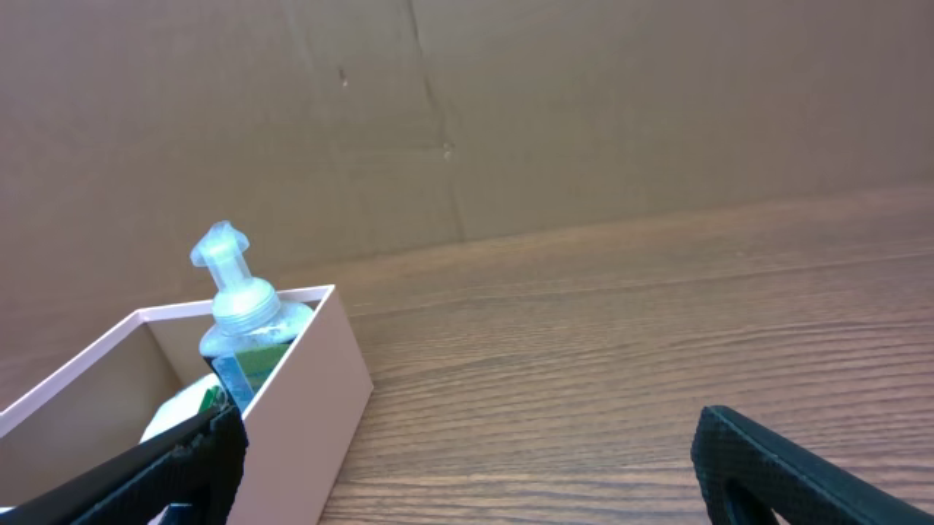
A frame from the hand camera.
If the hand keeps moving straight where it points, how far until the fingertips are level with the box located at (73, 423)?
18.5 centimeters
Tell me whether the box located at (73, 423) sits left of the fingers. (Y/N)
Y
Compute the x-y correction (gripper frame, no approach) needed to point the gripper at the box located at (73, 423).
left 28.2 centimeters, down 17.7 centimeters
